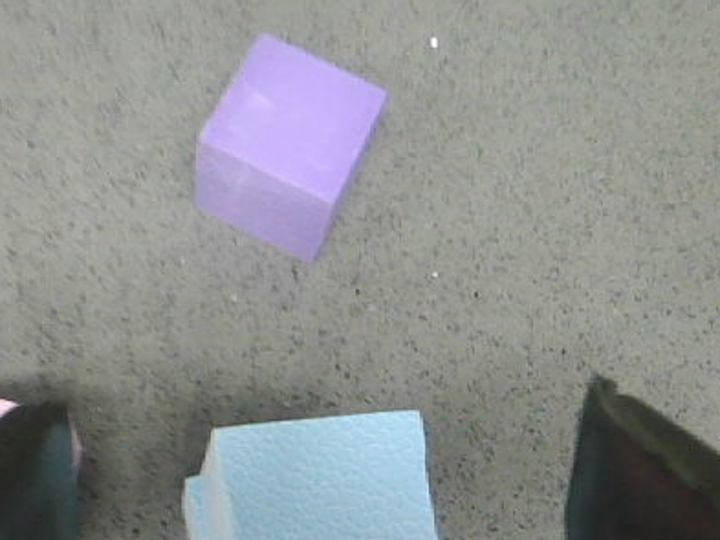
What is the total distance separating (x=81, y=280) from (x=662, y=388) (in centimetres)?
26.0

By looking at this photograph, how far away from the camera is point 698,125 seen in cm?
47.6

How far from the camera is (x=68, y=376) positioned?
0.358m

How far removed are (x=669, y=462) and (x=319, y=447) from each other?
161 mm

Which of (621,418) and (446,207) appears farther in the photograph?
(446,207)

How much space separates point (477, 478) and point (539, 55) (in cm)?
22.6

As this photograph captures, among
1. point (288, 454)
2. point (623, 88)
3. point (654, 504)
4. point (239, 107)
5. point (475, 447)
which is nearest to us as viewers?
point (654, 504)

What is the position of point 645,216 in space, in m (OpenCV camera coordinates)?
(0.140, -0.026, 0.447)

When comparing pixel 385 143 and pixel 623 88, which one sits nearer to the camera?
pixel 385 143

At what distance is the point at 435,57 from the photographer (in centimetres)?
46.0

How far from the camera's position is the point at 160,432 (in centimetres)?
35.7

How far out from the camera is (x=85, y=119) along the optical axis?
0.405 meters

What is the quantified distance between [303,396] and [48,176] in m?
0.148

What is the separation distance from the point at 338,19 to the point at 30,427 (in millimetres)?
388

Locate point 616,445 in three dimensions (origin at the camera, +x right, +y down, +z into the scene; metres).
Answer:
(0.028, 0.019, 0.100)

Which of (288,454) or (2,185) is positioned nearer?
(288,454)

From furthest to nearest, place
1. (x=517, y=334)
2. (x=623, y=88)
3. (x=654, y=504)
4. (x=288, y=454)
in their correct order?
(x=623, y=88), (x=517, y=334), (x=288, y=454), (x=654, y=504)

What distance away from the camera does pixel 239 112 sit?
0.353 m

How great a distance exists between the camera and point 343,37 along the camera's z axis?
453mm

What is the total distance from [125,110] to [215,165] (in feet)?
0.262

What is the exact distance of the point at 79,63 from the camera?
0.415 meters

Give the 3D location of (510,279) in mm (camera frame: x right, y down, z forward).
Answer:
(69, 4, 418)

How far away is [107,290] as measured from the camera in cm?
37.5
